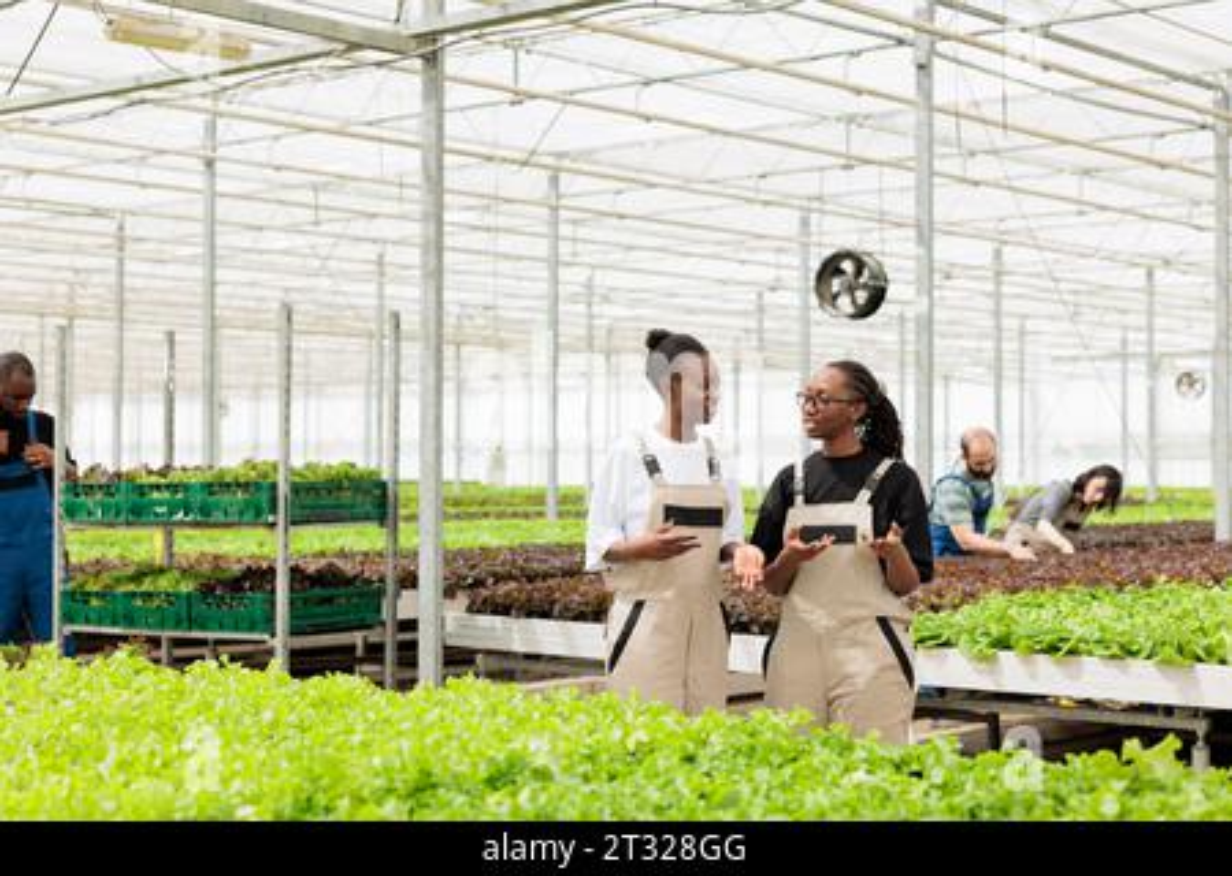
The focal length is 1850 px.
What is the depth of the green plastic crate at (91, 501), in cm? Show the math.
Opposite edges: (61, 503), (127, 503)
Physical size ~ 29.6 cm
Size in the image = 127 - 61 = 66 px
Distance from the camera = focal length * physical size / size in the image = 1850 * 29.6 / 66 = 829.7 cm
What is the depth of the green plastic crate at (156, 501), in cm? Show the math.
Opposite edges: (121, 503), (192, 504)
Physical size ~ 30.9 cm
Size in the image = sqrt((192 - 121)**2 + (504 - 503)**2) = 71 px
Distance from the camera = focal length * physical size / size in the image = 1850 * 30.9 / 71 = 805.1 cm
